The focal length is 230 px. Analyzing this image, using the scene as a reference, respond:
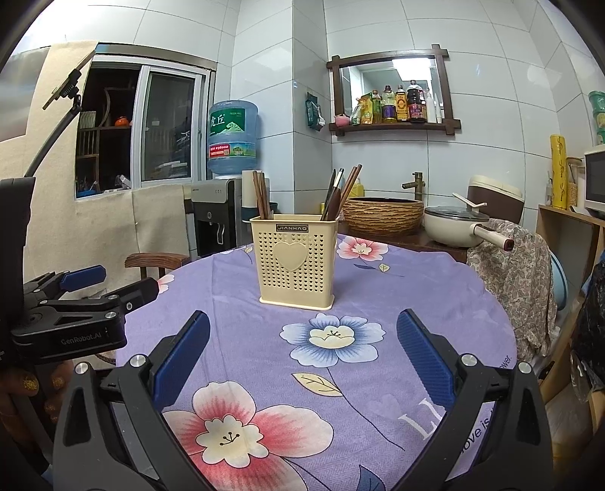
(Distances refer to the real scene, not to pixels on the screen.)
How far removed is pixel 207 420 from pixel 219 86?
1590mm

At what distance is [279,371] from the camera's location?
0.810ft

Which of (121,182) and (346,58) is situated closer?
(121,182)

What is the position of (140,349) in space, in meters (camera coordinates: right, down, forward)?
(-0.237, 0.156, 0.252)

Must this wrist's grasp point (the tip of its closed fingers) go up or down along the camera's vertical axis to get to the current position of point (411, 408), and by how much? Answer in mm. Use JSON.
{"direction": "down", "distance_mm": 126}

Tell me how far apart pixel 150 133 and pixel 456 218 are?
1466 millimetres

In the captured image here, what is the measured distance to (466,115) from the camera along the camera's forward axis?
87.9 centimetres

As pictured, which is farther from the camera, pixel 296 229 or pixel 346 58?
pixel 346 58

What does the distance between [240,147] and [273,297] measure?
87.1 centimetres

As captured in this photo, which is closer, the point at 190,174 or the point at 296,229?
the point at 296,229

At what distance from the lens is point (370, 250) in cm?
69.1

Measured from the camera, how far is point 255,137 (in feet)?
3.600

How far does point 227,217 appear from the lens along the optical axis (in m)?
1.014

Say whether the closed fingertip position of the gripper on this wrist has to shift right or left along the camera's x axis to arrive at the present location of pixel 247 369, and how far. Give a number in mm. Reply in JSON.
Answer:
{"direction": "left", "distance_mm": 68}

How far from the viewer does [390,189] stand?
1.240m

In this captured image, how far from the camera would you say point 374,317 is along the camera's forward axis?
1.166 ft

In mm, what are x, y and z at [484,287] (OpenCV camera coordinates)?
(392, 94, 381)

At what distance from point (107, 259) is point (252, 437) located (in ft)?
3.552

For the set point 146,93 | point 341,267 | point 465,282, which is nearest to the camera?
point 465,282

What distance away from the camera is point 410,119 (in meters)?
0.987

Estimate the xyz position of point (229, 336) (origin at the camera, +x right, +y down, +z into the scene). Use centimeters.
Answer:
(-10.8, 13.8, 31.5)

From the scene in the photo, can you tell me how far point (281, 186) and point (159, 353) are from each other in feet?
3.753

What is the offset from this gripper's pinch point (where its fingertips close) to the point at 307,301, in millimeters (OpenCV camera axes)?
(9, 65, 267)

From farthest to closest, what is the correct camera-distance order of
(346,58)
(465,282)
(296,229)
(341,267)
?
(346,58) > (341,267) > (465,282) > (296,229)

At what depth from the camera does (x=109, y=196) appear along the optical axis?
0.781 metres

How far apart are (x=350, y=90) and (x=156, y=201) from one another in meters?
1.304

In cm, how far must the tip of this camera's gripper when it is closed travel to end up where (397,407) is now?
16.2
